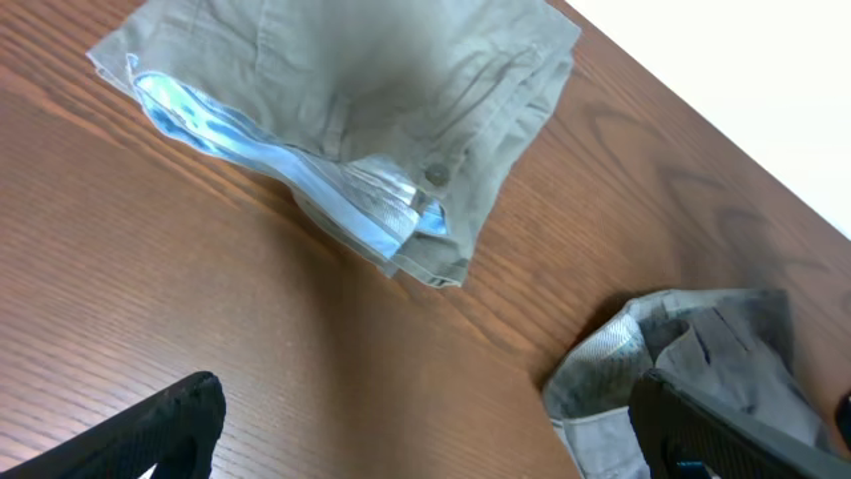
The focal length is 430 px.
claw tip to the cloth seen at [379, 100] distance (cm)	25.6
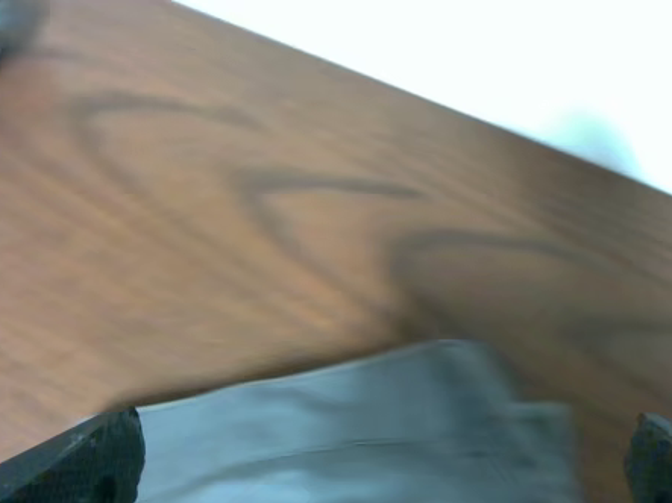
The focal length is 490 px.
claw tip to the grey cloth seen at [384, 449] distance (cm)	10.0
